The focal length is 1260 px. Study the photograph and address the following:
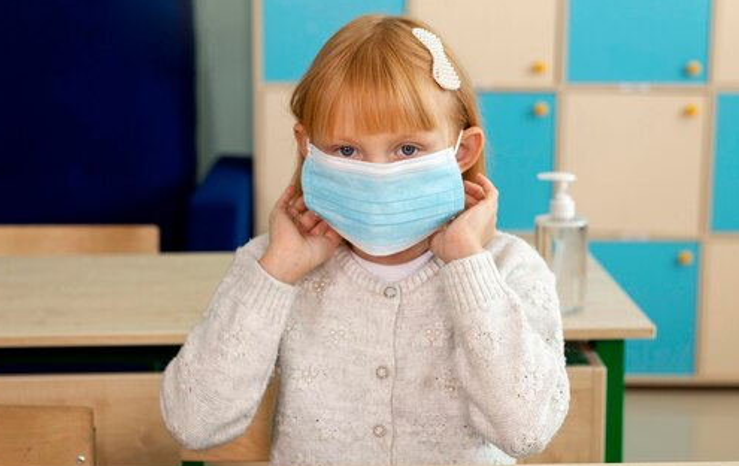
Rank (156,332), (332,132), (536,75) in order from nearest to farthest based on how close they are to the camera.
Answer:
(332,132) < (156,332) < (536,75)

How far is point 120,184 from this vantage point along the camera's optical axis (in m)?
3.87

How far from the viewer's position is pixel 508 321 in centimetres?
148

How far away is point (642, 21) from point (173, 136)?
1457 millimetres

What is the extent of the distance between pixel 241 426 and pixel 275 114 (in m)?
2.17

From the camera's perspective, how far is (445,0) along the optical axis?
11.8 ft

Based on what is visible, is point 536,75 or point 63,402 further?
point 536,75

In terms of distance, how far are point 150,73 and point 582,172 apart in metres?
1.36

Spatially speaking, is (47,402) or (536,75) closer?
(47,402)

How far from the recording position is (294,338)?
5.34ft

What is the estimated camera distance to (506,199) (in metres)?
3.68

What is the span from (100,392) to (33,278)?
0.41m

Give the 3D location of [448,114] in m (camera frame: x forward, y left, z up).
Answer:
(1.58, -0.10, 0.15)

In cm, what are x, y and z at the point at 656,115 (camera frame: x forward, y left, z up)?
(365, -83, 34)

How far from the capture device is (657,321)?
3.76 meters

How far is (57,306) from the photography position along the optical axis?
223 centimetres

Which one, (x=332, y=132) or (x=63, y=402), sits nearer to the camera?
(x=332, y=132)

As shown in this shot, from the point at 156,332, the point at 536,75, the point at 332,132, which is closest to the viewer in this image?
the point at 332,132

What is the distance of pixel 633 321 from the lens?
6.95 ft

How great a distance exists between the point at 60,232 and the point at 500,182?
4.56 feet

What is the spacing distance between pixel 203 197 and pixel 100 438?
4.15 ft

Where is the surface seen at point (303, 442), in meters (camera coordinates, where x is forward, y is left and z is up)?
(1.60, 0.08, -0.27)

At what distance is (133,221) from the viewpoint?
3.90 meters
